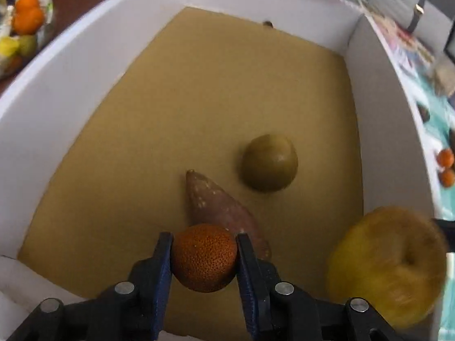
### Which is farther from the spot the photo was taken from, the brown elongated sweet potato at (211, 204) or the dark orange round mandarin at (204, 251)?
brown elongated sweet potato

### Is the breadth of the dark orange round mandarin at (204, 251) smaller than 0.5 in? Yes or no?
no

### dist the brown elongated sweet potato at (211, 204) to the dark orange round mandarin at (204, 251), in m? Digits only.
0.065

